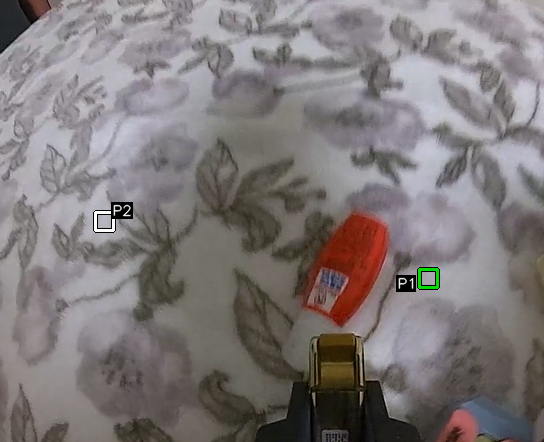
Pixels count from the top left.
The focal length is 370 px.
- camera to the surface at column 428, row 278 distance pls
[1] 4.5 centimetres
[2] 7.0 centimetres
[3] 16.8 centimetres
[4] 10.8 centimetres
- 3
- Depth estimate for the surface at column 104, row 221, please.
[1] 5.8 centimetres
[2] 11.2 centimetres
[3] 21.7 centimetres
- 3
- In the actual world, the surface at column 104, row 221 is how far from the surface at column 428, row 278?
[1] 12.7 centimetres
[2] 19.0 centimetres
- 2
